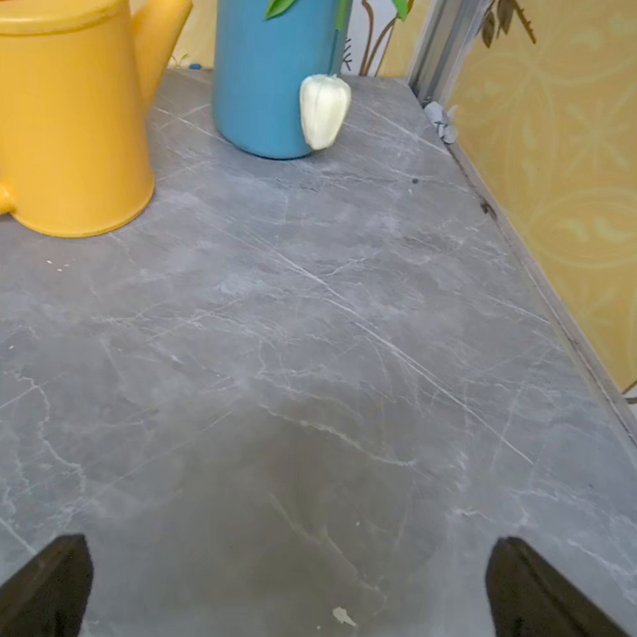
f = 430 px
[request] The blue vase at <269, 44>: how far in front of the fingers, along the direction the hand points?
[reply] 25.8 centimetres.
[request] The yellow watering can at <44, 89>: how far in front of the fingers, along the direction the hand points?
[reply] 16.5 centimetres.
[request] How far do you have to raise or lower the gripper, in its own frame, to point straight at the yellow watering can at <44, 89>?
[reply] Up 8.6 centimetres.
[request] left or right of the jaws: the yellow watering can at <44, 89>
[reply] Left.
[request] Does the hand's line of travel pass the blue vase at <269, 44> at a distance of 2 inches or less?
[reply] No.
